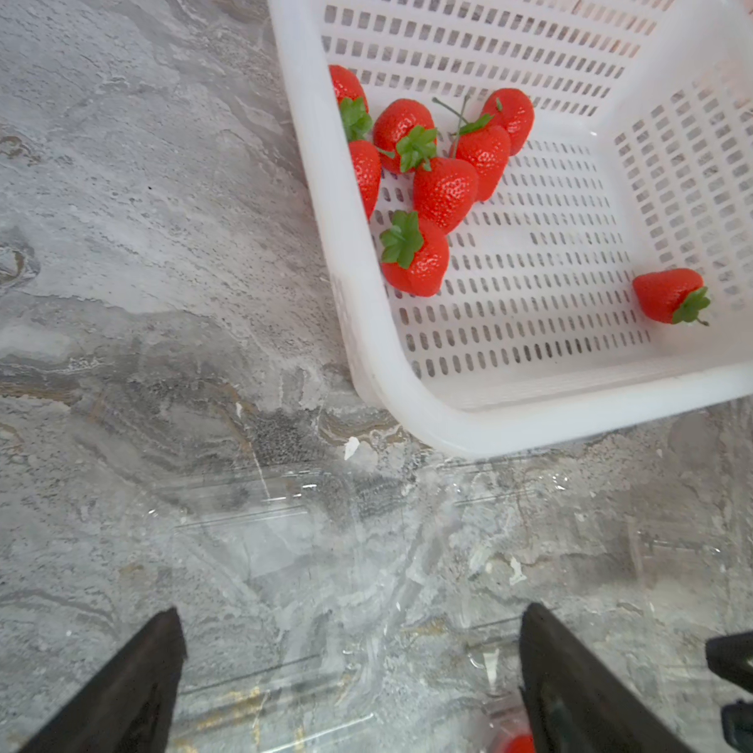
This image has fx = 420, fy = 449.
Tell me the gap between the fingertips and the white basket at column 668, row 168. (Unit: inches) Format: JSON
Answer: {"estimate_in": 15.1}
